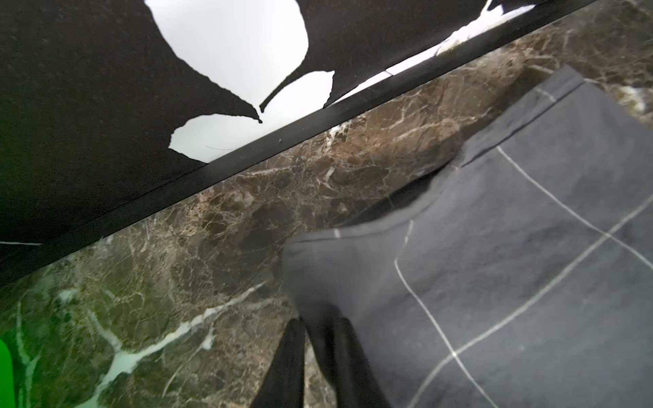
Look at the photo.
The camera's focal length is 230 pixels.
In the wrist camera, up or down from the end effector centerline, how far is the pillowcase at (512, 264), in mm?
up 11

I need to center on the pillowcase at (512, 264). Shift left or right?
right

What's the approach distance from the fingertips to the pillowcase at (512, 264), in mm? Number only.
23

